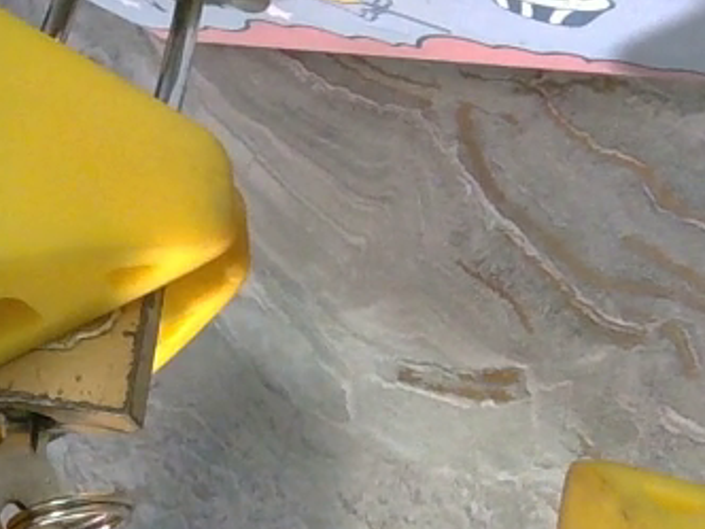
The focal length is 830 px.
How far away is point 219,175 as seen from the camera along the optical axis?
0.10m

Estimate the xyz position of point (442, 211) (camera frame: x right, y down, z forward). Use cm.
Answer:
(1.6, -1.0, 15.3)

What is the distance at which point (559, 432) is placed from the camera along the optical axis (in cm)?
13.4

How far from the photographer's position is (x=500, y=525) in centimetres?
13.7

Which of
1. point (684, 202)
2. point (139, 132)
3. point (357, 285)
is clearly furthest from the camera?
point (357, 285)

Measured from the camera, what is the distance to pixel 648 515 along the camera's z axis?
8.1 cm

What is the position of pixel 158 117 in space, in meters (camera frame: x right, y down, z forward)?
(-0.022, -0.017, 0.093)

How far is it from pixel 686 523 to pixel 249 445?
0.10m

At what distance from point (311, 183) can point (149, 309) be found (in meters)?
0.08

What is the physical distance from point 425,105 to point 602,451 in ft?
0.23

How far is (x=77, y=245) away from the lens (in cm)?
8.0

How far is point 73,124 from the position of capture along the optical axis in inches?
3.31

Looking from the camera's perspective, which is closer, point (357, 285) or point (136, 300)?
point (136, 300)

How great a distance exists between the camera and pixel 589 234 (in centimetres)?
13.7

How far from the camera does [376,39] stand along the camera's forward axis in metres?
0.14

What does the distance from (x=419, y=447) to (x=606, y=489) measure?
62mm

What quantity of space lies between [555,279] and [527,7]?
4.9 centimetres

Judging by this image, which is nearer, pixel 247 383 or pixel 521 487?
pixel 521 487

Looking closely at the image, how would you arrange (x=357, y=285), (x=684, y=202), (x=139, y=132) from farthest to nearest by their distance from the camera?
1. (x=357, y=285)
2. (x=684, y=202)
3. (x=139, y=132)

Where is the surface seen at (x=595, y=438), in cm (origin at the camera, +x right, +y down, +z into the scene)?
(3.6, 2.6, 13.1)

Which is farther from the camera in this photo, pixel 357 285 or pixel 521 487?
pixel 357 285

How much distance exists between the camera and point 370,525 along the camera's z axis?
0.490 feet
